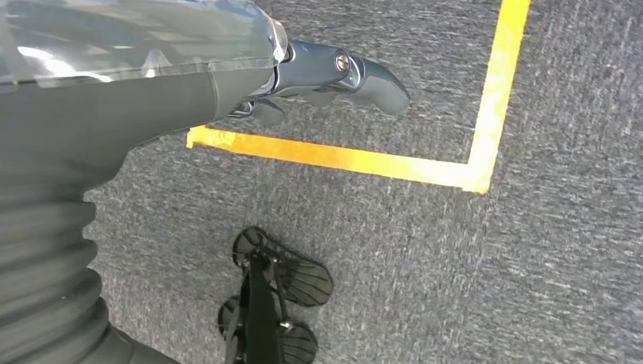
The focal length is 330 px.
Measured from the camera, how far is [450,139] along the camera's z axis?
1.808 feet

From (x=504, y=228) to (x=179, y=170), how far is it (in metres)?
0.616

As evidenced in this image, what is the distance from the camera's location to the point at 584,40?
0.488 m

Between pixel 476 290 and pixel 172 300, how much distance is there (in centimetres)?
61.9

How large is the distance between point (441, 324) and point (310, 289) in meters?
0.244

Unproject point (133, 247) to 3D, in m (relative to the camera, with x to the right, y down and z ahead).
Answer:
(-0.417, 0.145, 0.731)

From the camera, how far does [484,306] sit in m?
0.569

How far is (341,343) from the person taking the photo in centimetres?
64.0

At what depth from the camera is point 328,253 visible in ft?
2.055

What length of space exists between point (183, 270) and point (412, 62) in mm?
609

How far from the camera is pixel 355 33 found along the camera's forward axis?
0.565m

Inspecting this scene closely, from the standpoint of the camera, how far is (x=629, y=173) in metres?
0.497

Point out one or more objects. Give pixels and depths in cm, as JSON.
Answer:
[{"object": "grey carpet", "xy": [573, 227], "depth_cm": 52.2}]

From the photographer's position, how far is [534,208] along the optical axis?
0.533m

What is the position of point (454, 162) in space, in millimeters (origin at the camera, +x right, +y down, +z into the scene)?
(222, -33, 554)
